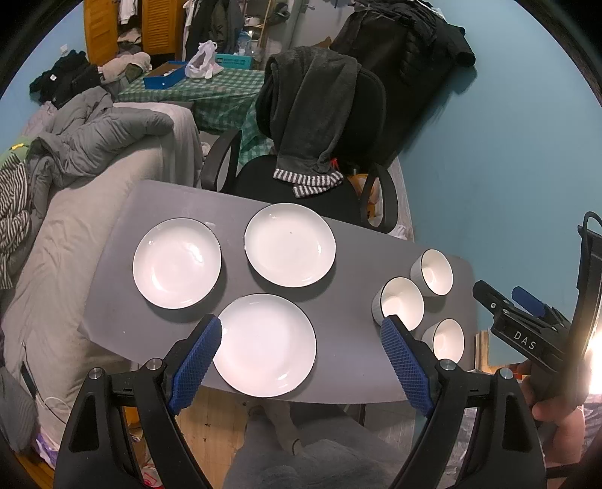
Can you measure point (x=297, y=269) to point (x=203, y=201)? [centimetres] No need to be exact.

25

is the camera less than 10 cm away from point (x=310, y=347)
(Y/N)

N.

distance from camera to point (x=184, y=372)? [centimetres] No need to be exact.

7

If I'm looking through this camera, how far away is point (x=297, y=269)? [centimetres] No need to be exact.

42

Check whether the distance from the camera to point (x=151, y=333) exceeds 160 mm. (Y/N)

Y.

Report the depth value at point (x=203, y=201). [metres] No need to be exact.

0.45

